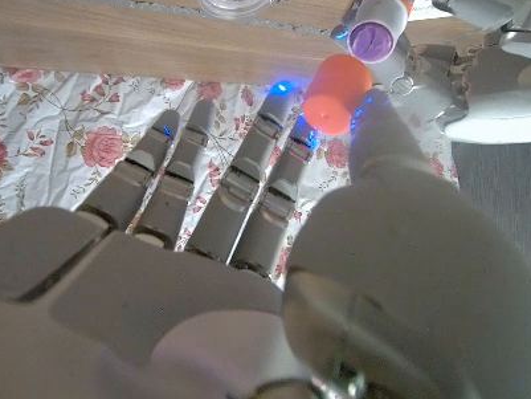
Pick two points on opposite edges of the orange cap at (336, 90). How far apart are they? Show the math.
True size ≈ 3.3 cm
Edge pixels: (316, 127), (355, 58)
Size in pixels = sqrt((355 - 316)^2 + (127 - 58)^2) = 79 px
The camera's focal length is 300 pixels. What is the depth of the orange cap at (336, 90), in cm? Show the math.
Depth = focal length * true size / size in pixels = 300 * 3.3 / 79 = 12.5 cm
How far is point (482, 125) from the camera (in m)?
0.197
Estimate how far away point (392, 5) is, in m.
0.155
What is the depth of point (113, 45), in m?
0.494
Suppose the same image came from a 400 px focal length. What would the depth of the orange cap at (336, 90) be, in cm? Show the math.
Depth = focal length * true size / size in pixels = 400 * 3.3 / 79 = 16.7 cm
